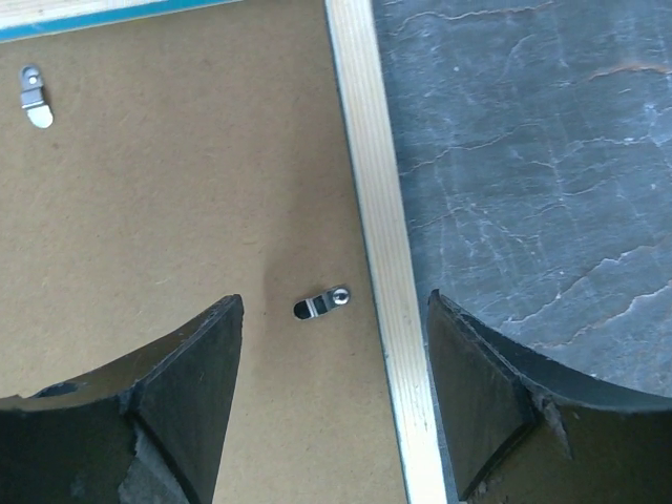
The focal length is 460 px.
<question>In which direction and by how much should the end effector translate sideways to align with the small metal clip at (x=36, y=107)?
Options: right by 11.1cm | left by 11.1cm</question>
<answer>left by 11.1cm</answer>
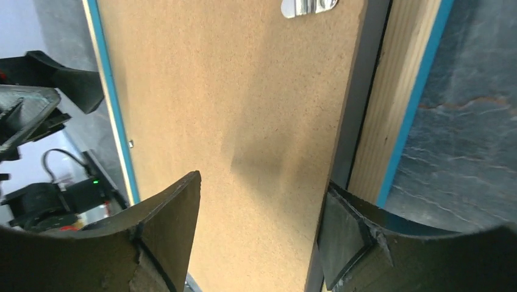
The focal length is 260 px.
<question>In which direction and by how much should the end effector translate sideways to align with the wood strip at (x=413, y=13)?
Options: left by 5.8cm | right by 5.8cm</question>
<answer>right by 5.8cm</answer>
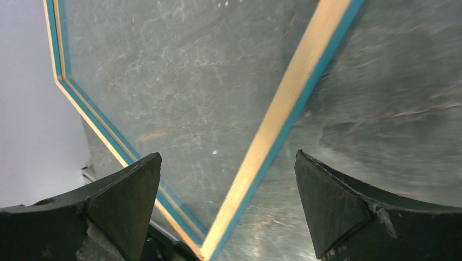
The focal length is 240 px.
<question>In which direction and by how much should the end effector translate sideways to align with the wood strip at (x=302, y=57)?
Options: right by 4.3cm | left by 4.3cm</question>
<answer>right by 4.3cm</answer>
